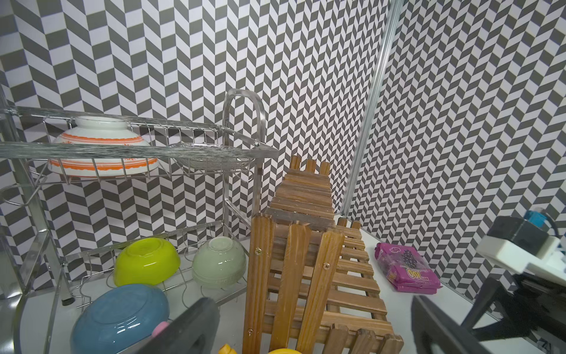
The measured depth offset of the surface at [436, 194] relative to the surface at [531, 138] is 0.181 m.
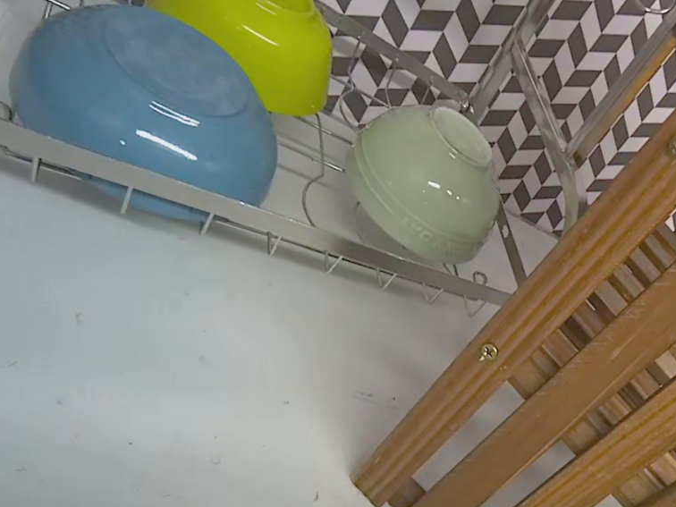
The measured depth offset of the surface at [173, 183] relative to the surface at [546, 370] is 0.091 m.
